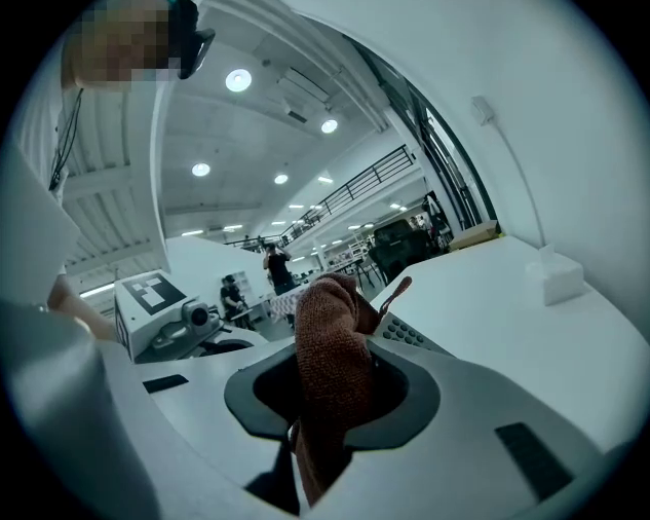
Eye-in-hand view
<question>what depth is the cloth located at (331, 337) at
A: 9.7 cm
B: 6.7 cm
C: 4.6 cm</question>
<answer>B</answer>
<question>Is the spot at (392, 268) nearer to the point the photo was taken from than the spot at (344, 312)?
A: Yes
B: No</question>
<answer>B</answer>
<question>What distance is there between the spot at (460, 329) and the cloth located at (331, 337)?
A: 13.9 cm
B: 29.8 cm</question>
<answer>B</answer>
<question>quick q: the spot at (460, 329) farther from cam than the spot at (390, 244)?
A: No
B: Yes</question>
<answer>A</answer>
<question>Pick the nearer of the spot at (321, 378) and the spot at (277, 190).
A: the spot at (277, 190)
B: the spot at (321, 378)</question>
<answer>B</answer>
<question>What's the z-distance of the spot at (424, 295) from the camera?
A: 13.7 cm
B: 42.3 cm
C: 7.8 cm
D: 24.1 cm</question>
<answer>B</answer>
